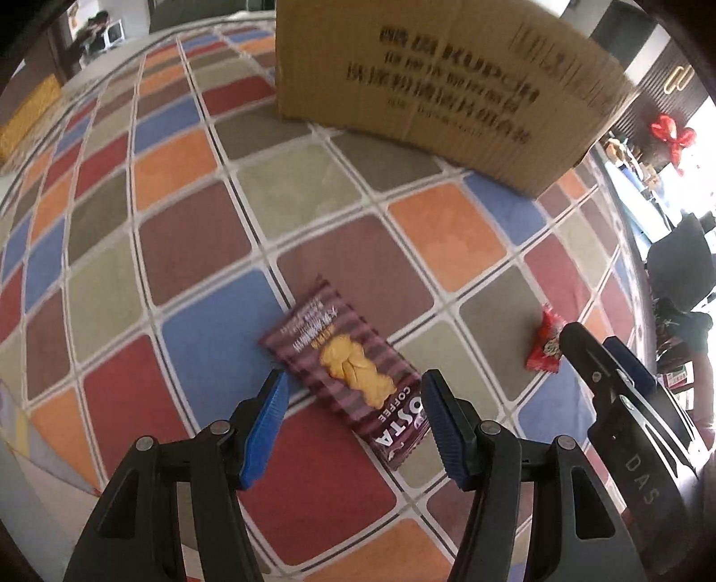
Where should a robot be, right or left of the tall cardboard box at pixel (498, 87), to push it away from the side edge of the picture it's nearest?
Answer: Right.
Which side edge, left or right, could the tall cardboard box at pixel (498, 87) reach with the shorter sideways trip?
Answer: Right.
